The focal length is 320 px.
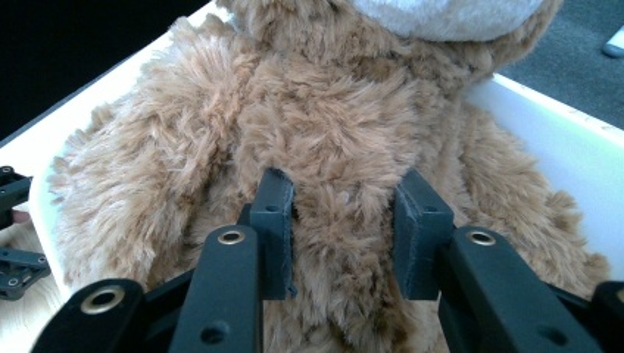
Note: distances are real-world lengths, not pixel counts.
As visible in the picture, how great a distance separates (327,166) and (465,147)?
3.02 inches

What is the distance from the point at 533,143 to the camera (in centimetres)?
13.4

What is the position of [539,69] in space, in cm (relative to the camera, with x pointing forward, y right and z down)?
(108.9, 78.2, -36.6)

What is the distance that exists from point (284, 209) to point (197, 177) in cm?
3.7

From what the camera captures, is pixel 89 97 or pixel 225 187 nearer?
pixel 225 187

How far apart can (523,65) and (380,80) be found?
4.196 ft

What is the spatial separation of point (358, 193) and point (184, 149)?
5.6 cm

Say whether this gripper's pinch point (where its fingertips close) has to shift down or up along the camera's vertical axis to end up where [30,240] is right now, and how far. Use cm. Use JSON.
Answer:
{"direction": "down", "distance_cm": 5.4}

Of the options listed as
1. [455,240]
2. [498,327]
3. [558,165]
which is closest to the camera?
[498,327]

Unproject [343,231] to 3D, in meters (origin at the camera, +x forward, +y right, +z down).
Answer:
(0.088, 0.009, 0.015)

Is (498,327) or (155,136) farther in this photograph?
(155,136)

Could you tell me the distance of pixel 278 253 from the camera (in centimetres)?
7.7

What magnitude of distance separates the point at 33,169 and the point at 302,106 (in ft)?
1.29

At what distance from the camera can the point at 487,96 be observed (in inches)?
5.32

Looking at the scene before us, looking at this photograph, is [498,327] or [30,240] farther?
[30,240]

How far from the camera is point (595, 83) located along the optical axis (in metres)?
1.03

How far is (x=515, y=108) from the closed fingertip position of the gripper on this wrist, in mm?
91

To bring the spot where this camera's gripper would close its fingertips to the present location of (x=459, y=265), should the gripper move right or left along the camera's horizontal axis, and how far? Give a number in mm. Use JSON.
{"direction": "right", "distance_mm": 22}

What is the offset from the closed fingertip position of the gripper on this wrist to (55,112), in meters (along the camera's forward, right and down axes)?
(0.280, -0.325, -0.086)

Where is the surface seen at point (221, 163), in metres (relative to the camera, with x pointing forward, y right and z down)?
(0.106, -0.030, -0.004)

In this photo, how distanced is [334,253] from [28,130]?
46.4cm

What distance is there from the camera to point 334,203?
0.293ft

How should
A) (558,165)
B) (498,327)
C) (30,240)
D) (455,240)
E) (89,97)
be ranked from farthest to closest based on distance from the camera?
(89,97), (30,240), (558,165), (455,240), (498,327)

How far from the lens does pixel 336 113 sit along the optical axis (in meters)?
0.10

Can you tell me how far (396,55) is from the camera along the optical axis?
10.4 cm

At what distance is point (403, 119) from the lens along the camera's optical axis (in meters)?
0.10

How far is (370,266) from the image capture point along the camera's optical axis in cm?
8.8
